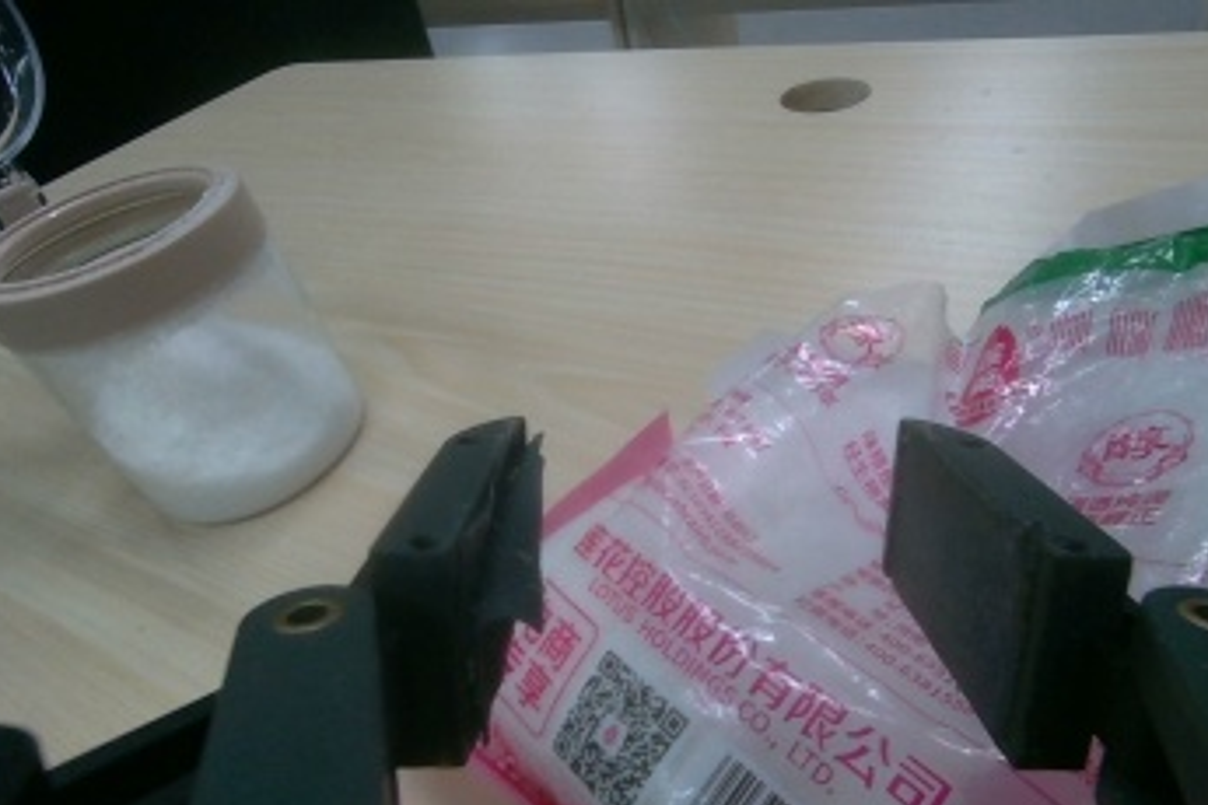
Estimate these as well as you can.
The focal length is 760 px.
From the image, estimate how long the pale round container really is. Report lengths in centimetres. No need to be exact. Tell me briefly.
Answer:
Measured end to end, the pale round container is approximately 11 centimeters.
